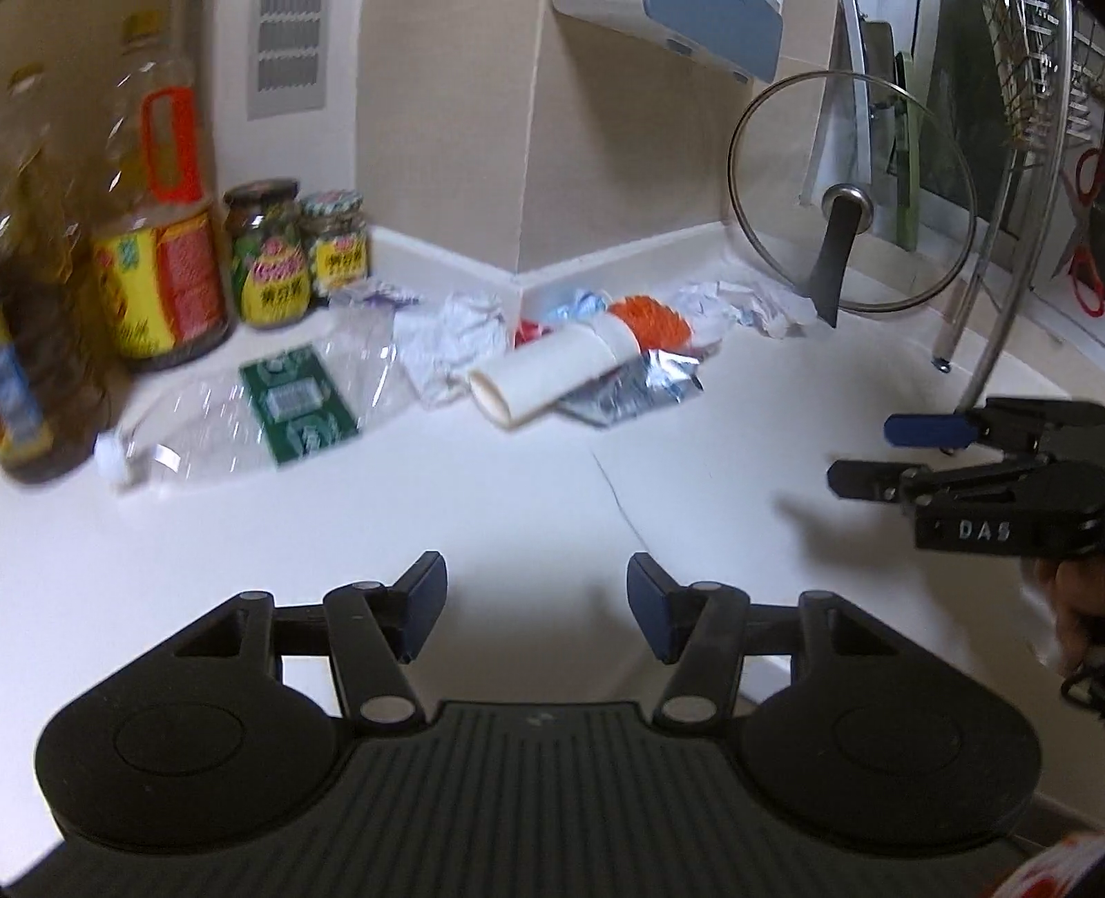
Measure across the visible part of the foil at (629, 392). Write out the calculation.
Real size ≈ 3.4 cm
Endpoints: (621, 368), (638, 416)
Size in the image = sqrt((638 - 621)^2 + (416 - 368)^2) = 51 px
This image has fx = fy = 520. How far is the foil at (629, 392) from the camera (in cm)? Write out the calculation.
Depth = focal length * real size / size in the image = 520 * 3.4 / 51 = 34.7 cm
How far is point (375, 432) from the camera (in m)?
0.306
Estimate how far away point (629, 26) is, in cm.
26.3
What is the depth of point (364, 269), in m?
0.439
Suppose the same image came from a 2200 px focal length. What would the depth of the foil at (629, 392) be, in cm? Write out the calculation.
Depth = focal length * real size / size in the image = 2200 * 3.4 / 51 = 146.7 cm
